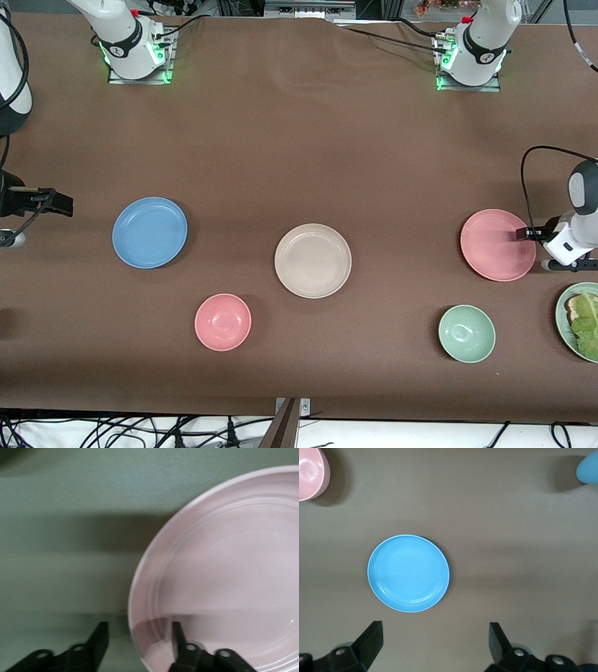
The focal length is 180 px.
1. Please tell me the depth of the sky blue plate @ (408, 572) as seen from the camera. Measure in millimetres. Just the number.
460
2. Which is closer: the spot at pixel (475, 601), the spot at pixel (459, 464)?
spot at pixel (459, 464)
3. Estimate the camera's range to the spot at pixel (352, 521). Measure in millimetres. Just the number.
430
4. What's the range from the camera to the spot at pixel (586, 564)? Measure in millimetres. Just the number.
461
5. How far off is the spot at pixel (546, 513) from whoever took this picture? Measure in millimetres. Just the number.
429
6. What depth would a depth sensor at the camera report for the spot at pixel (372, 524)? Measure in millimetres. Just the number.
432
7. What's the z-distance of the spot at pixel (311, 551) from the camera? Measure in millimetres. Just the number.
446
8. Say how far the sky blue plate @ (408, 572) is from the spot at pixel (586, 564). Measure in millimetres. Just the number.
459
